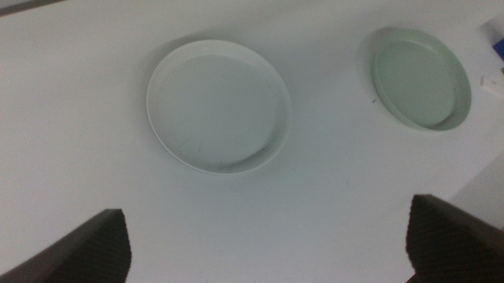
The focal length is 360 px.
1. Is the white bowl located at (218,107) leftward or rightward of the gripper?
left
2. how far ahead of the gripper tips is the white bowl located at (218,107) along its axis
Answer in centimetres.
35.9
